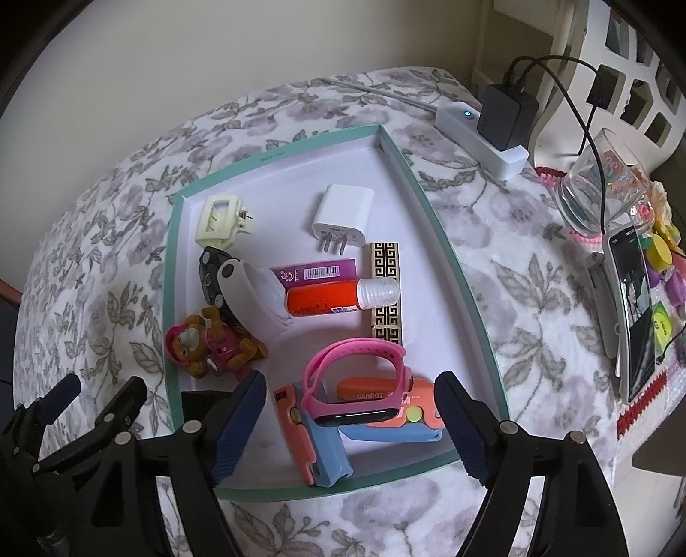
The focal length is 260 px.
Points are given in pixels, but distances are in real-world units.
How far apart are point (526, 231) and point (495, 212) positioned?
36 millimetres

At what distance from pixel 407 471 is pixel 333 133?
0.294m

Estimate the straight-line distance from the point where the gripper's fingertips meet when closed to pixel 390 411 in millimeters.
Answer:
29

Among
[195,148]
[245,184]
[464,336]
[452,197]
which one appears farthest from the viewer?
[195,148]

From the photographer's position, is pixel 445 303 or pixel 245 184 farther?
pixel 245 184

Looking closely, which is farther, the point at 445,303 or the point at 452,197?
the point at 452,197

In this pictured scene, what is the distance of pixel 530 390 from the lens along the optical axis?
0.160 m

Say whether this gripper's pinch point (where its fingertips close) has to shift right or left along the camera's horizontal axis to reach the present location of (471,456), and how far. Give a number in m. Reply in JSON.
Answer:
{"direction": "right", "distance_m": 0.039}

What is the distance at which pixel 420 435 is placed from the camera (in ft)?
0.475

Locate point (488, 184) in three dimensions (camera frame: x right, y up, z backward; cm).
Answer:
(14.5, 12.2, -22.4)

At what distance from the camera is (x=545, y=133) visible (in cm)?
19.8

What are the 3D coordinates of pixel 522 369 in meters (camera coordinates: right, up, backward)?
(0.135, -0.052, -0.166)

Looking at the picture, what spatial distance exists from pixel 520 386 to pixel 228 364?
0.708 ft

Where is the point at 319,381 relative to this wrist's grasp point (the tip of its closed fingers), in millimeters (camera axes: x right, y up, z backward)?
(-17, -7, -11)

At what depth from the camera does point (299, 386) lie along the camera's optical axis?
153mm

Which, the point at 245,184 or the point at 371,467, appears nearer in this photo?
the point at 371,467

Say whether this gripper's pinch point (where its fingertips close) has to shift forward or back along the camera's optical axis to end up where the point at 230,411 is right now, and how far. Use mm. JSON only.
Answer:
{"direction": "back", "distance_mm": 50}

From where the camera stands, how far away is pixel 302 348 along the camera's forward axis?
19.0 centimetres

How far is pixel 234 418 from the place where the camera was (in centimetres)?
7.8

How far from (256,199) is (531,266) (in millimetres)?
270

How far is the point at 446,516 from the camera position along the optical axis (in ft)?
0.451

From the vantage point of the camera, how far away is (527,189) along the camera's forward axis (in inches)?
8.62

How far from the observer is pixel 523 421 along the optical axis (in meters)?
0.153

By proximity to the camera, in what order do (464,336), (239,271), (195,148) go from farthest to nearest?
(195,148) → (464,336) → (239,271)

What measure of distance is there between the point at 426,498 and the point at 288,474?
10.3 centimetres

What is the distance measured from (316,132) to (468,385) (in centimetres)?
31.4

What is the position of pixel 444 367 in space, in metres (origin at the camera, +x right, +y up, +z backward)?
(0.069, -0.047, -0.175)
